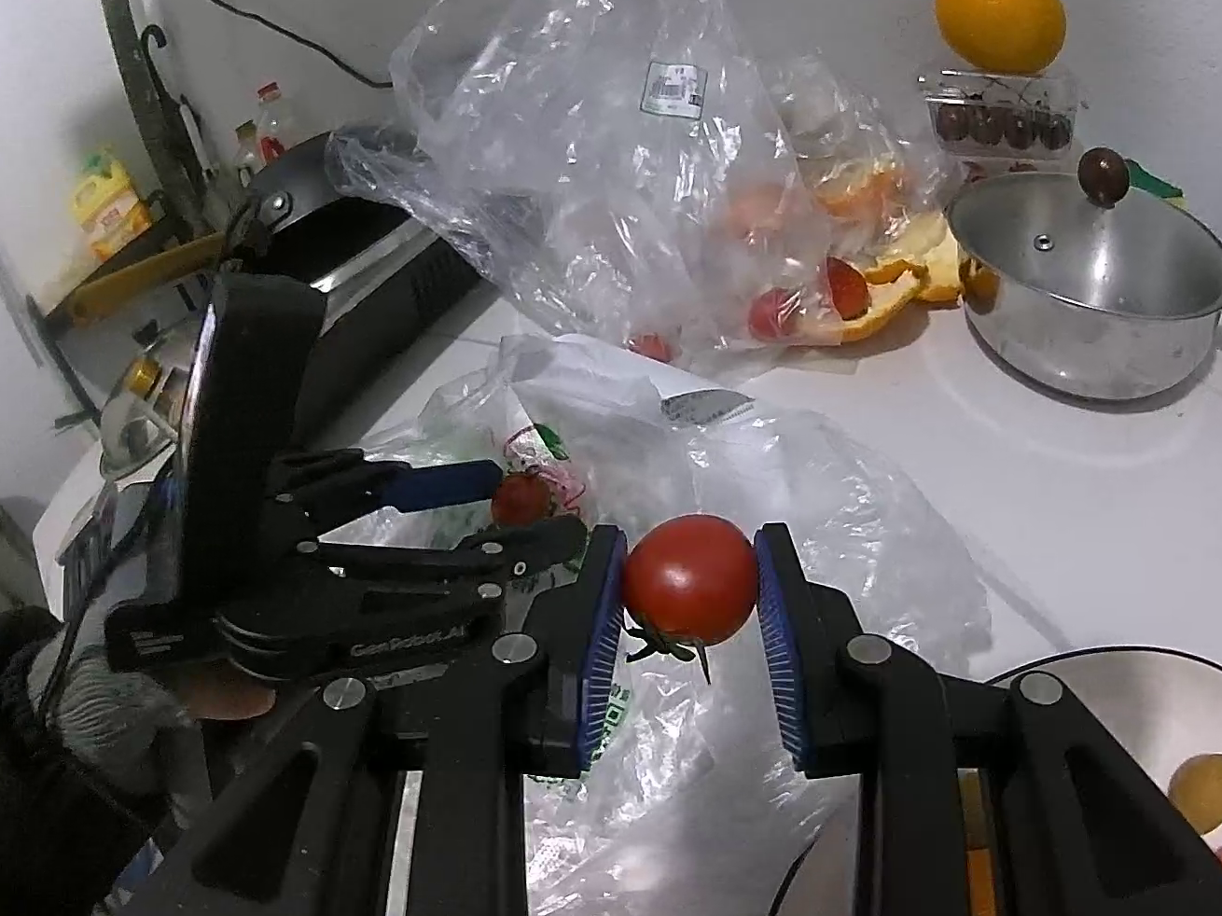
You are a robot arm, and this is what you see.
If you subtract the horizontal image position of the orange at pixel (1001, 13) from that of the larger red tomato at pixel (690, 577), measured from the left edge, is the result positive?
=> no
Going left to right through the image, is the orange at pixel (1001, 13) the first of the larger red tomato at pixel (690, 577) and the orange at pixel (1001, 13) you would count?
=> no
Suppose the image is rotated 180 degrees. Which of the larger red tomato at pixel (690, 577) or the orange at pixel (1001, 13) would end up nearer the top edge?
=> the larger red tomato
